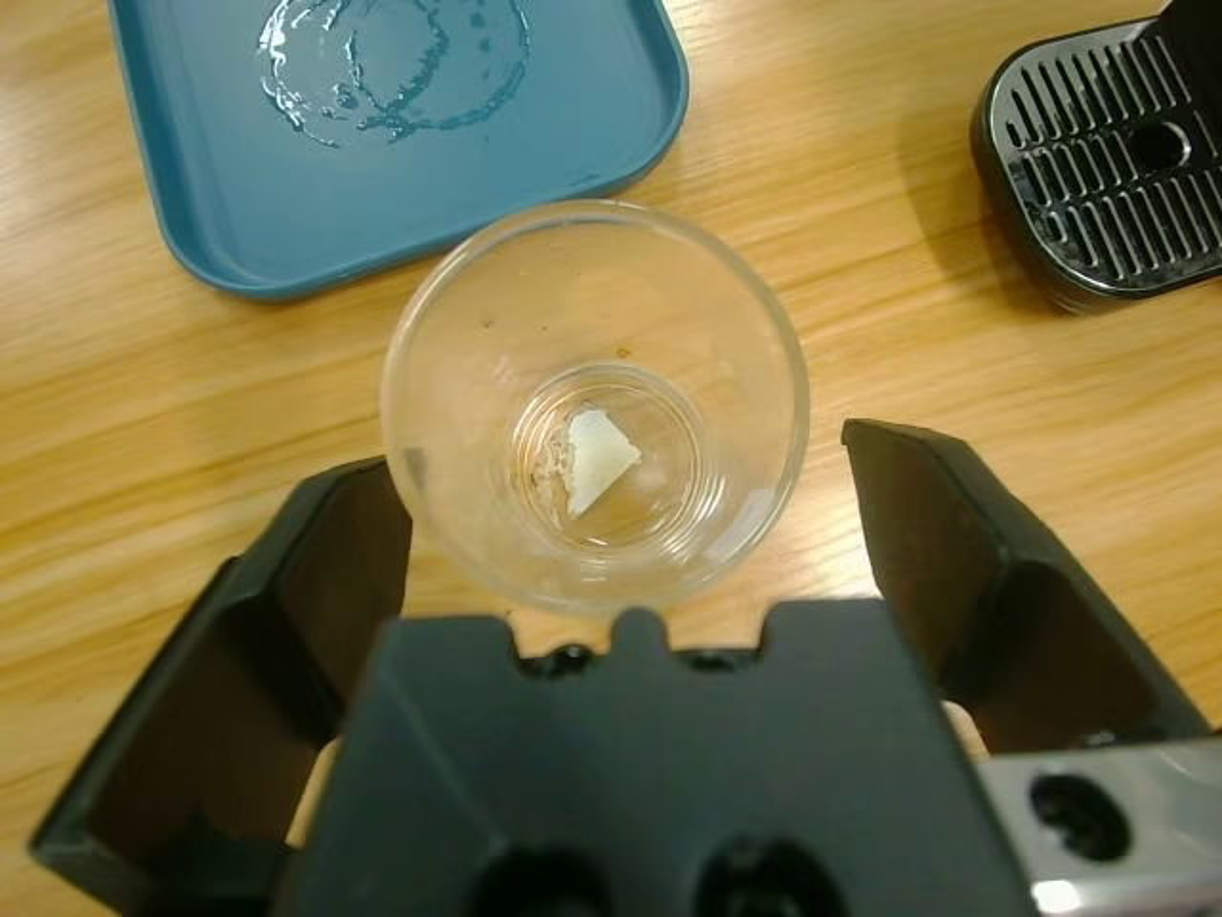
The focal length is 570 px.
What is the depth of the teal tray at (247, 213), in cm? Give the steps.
Actual span ≈ 16.6 cm
Edges: (142, 149), (667, 149)
Apparent span = 667 - 142 = 525 px
Distance from the camera = focal length × actual span / apparent span = 570 × 16.6 / 525 = 18.0 cm
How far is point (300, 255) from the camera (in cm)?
18.1
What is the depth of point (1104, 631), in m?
0.063
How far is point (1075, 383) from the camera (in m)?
0.182
